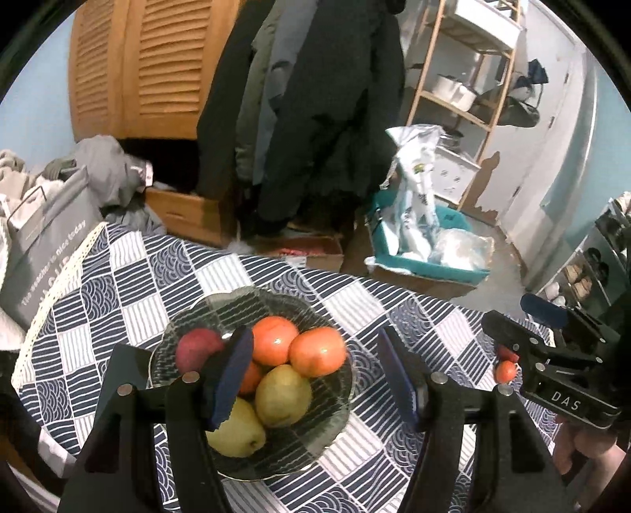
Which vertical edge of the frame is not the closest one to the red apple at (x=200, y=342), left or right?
right
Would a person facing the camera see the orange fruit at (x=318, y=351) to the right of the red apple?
no
